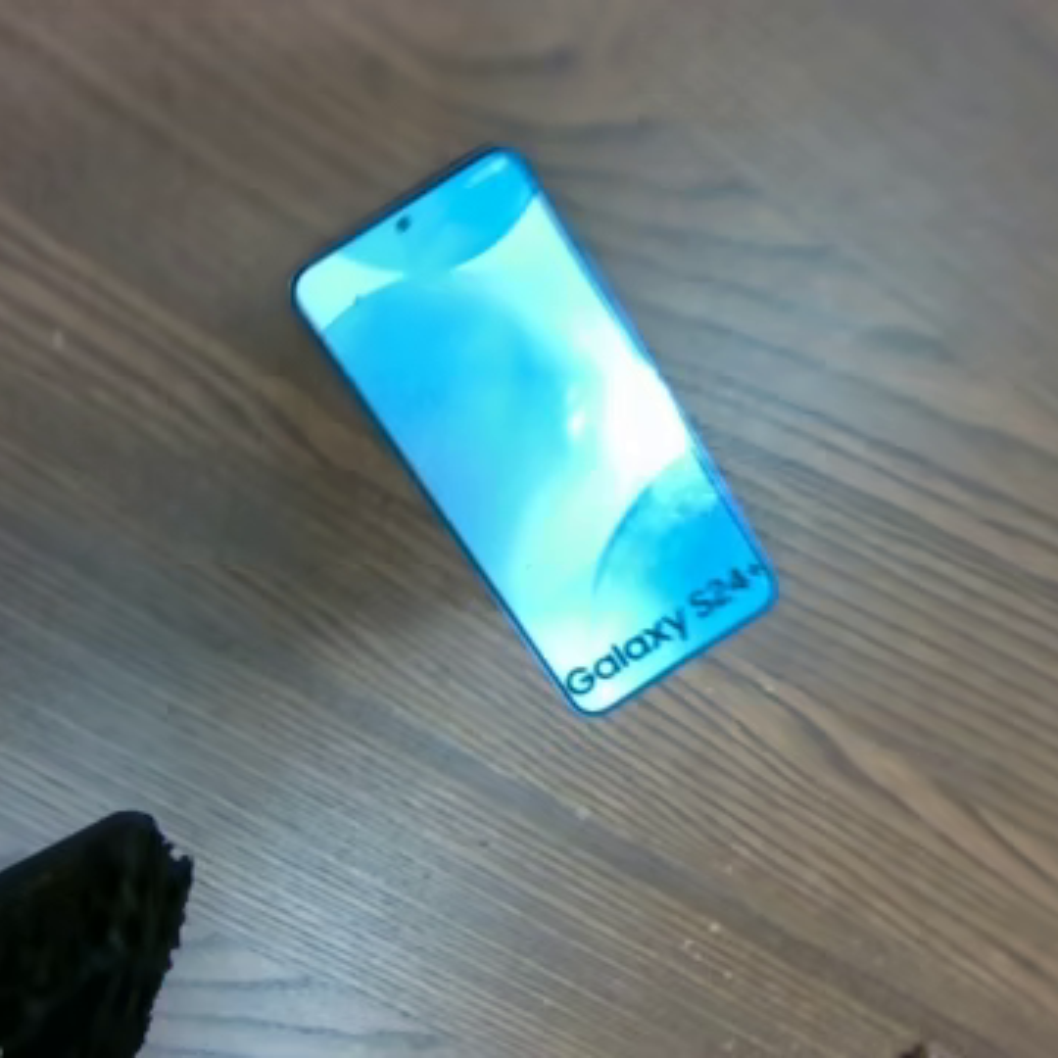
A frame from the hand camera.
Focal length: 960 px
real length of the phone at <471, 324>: 15.5 cm
